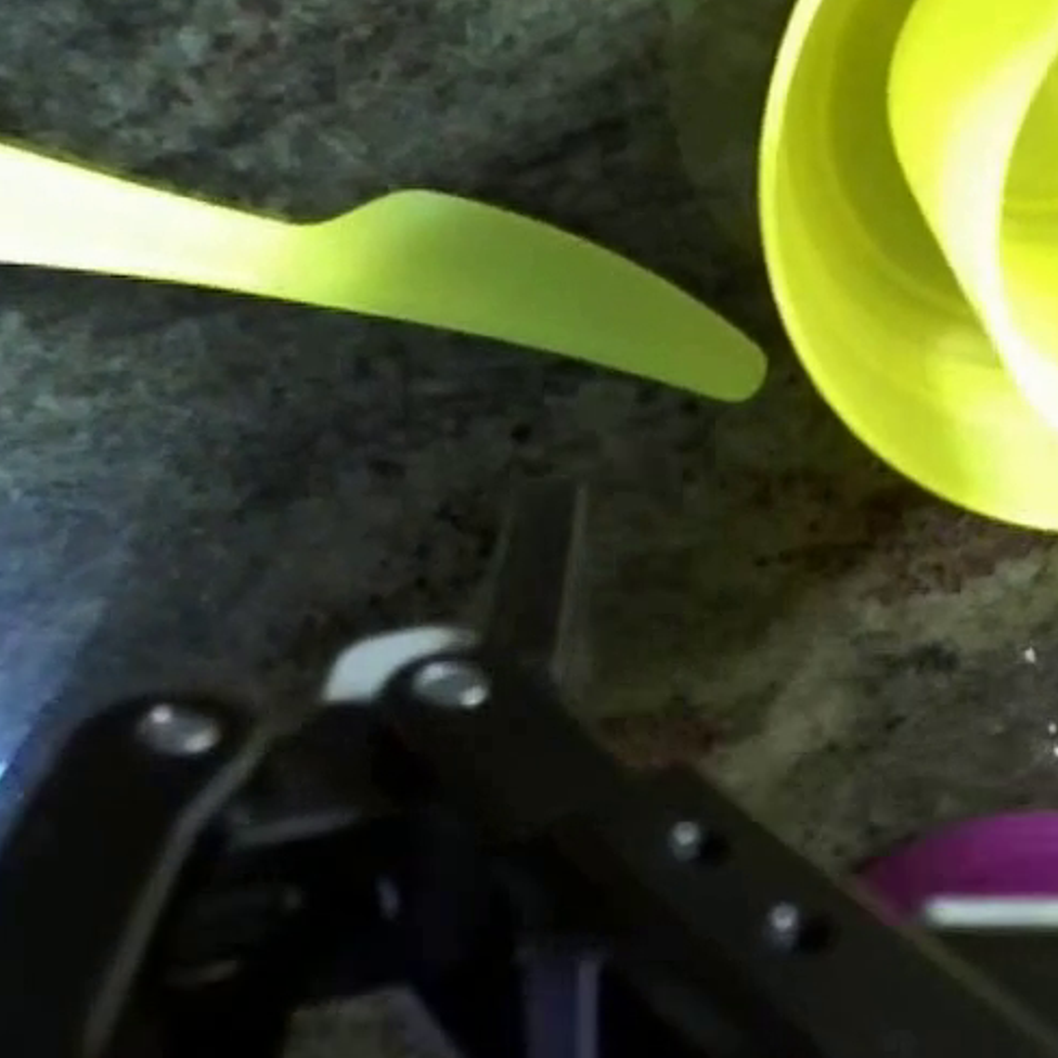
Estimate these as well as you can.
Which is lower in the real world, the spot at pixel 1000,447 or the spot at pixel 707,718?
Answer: the spot at pixel 707,718
